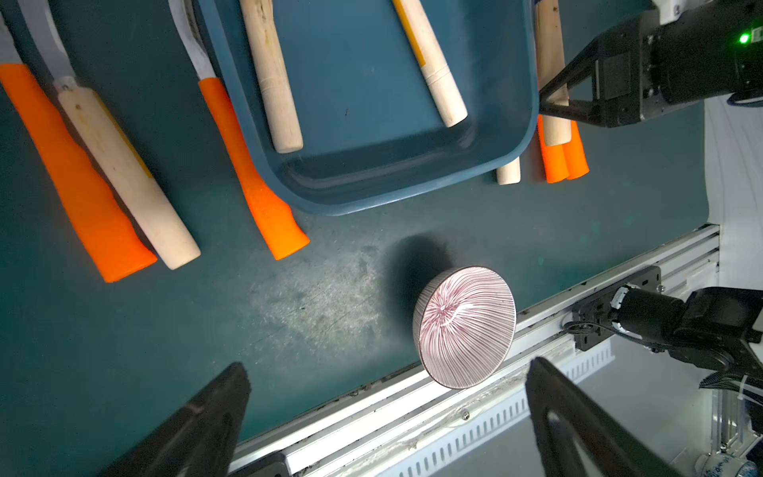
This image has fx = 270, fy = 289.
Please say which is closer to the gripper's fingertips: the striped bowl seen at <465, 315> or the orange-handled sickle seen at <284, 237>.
the orange-handled sickle
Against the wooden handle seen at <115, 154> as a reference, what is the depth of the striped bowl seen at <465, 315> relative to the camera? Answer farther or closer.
farther
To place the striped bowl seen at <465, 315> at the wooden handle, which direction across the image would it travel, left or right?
left
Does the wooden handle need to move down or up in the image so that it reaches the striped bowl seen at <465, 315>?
down
